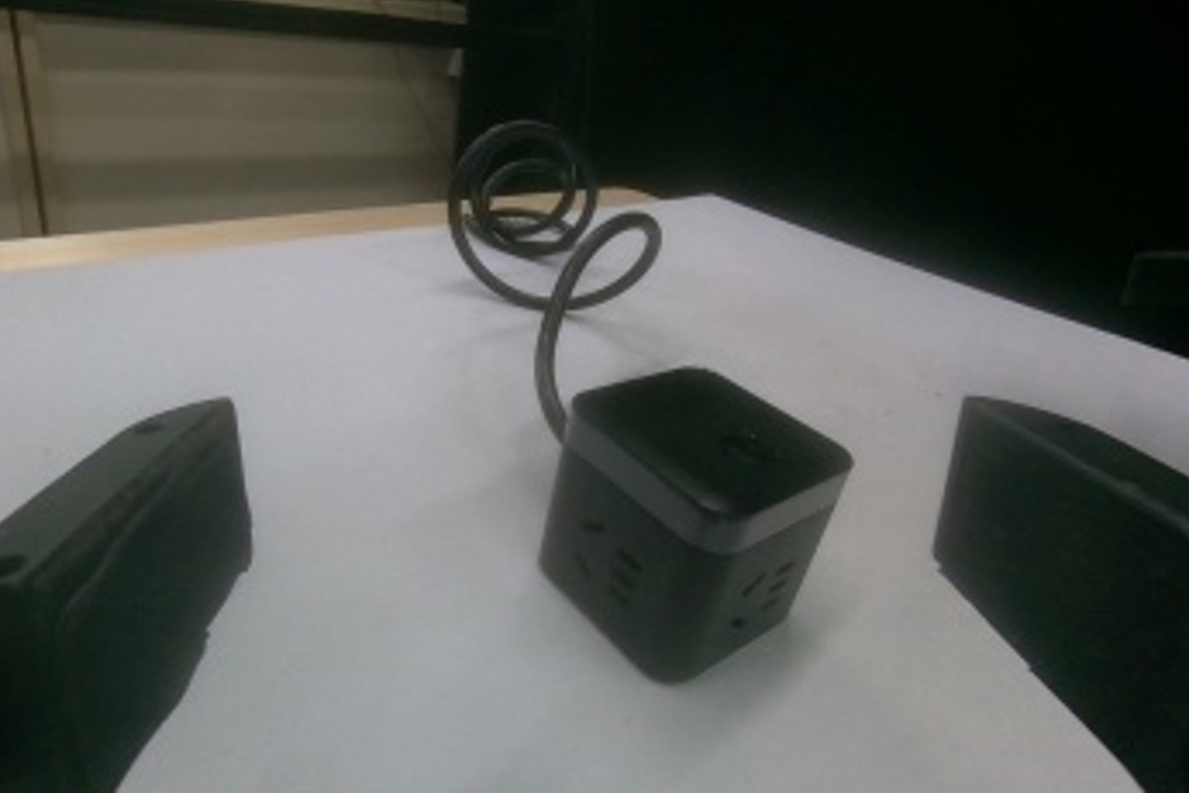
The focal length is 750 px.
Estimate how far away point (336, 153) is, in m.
1.660
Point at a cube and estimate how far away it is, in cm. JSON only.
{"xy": [690, 522], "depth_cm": 17.1}
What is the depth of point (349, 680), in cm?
18.0
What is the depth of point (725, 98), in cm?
101.7
